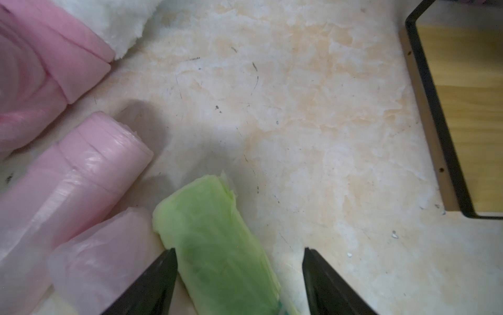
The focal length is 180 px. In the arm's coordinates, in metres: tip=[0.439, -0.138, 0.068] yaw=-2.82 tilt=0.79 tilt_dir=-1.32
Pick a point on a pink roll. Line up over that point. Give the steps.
Pink roll: at (72, 185)
Spot straight below the gripper: (238, 245)
Error right in the picture ≈ -0.108 m
Error up in the picture ≈ 0.039 m
Picture right, in the arm's axes = (cos(yaw), sin(yaw)) = (cos(-2.82), sin(-2.82)) = (-0.949, -0.316)
Picture up, in the arm's axes = (-sin(yaw), cos(yaw)) = (0.316, -0.949)
Move = error right × picture right + error up × picture up = -0.108 × (-0.949, -0.316) + 0.039 × (0.316, -0.949) = (0.115, -0.003) m
Goal = tip + move = (0.439, -0.138) + (0.115, -0.003) = (0.554, -0.141) m
Length of the move = √(0.115² + (-0.003)²) = 0.115 m
Already lined up (within 0.02 m)? 0.115 ≥ 0.02, so no
